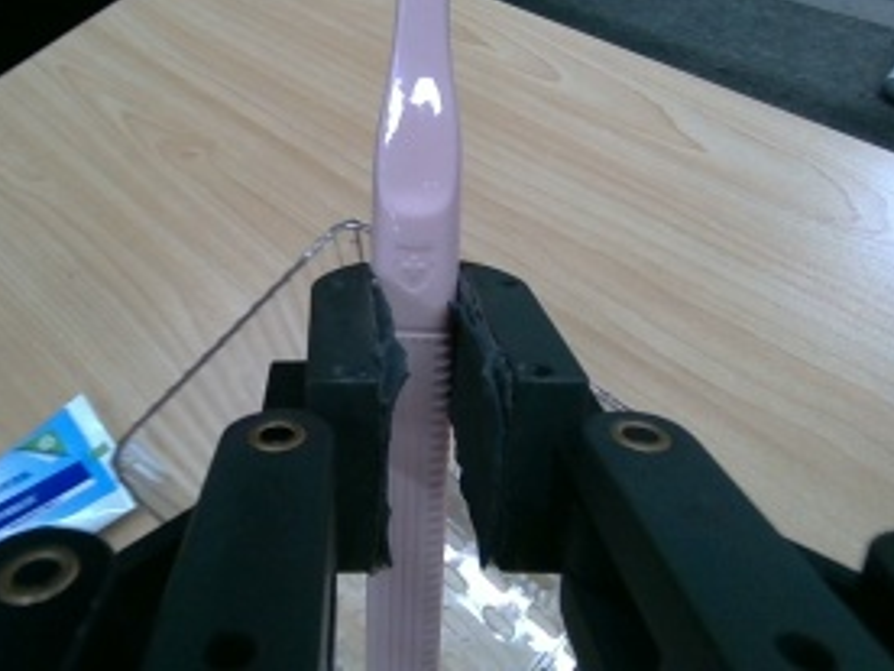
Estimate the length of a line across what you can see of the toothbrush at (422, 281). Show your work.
True size ~ 1.0 cm
Edge pixels: (382, 281), (456, 282)
Apparent size = sqrt((456 - 382)**2 + (282 - 281)**2) = 74 px
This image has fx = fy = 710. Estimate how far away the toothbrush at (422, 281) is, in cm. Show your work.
Distance = focal length * true size / apparent size = 710 * 1.0 / 74 = 9.6 cm
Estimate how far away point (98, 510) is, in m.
0.265
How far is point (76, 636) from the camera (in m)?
0.051
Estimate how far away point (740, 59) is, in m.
1.206
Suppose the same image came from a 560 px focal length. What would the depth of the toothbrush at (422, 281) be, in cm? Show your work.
Distance = focal length * true size / apparent size = 560 * 1.0 / 74 = 7.6 cm
